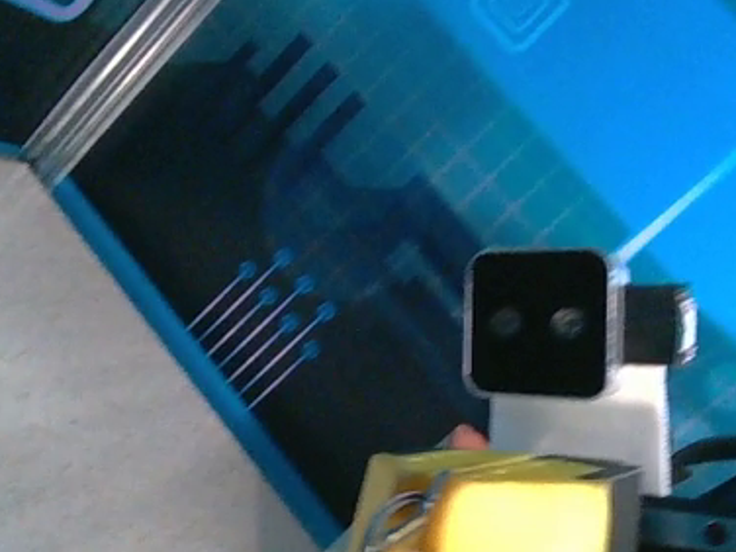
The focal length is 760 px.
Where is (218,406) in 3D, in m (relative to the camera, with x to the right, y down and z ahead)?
(-0.147, 0.131, 0.776)

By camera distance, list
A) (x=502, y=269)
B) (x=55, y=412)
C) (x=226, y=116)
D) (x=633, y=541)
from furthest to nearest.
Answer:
(x=226, y=116), (x=55, y=412), (x=502, y=269), (x=633, y=541)

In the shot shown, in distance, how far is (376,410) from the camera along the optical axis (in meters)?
0.767

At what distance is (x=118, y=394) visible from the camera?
66.8 centimetres

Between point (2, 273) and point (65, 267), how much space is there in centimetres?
8.2

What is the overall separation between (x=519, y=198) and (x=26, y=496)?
47.6 cm

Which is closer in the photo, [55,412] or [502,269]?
[502,269]

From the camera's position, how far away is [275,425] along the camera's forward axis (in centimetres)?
80.8

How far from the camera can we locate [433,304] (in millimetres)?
750

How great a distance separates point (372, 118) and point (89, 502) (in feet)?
1.445

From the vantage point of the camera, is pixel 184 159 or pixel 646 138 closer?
pixel 646 138

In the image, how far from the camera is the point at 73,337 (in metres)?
0.679

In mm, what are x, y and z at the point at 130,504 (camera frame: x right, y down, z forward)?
(-175, 170, 579)

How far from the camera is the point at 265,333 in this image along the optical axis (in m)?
0.816

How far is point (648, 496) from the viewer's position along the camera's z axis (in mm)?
187

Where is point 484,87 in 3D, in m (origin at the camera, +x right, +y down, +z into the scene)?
(0.114, -0.182, 0.742)

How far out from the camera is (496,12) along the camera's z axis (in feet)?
2.429

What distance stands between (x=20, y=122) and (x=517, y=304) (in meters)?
0.786

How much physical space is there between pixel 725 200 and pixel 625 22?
19.0 cm

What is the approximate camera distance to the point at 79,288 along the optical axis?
74.3 centimetres

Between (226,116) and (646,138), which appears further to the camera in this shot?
(226,116)

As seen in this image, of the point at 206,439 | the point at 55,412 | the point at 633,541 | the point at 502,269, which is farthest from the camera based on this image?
the point at 206,439

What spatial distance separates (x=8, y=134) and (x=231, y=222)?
0.255m
